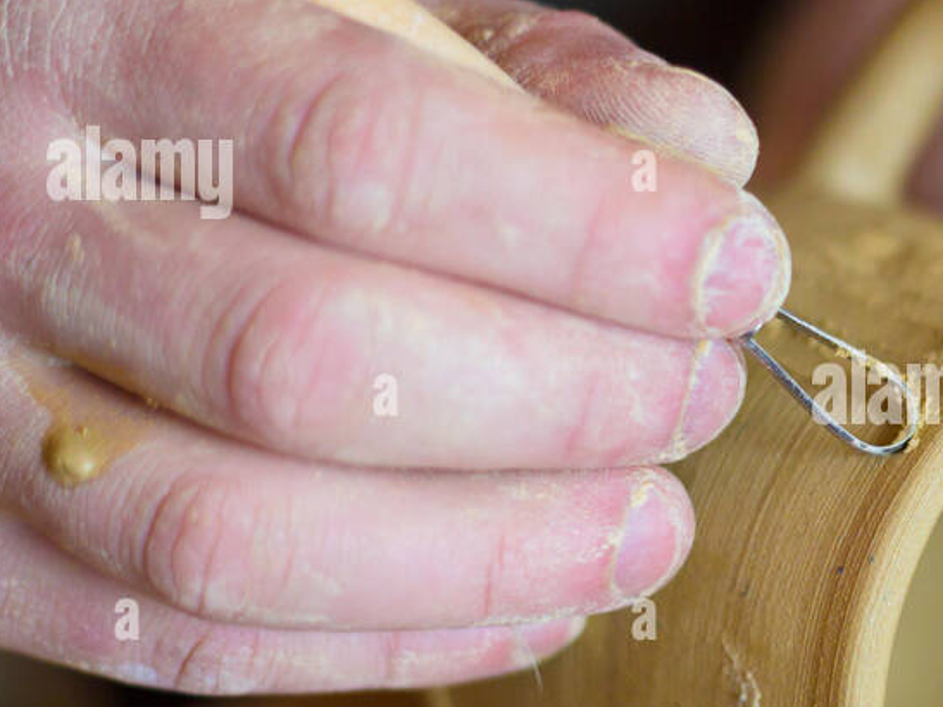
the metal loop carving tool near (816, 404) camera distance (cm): 37.2
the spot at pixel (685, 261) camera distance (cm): 33.9
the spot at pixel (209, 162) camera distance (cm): 34.1
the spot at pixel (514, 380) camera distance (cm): 33.9
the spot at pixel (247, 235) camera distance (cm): 34.0
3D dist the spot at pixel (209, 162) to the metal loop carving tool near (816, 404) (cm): 7.7
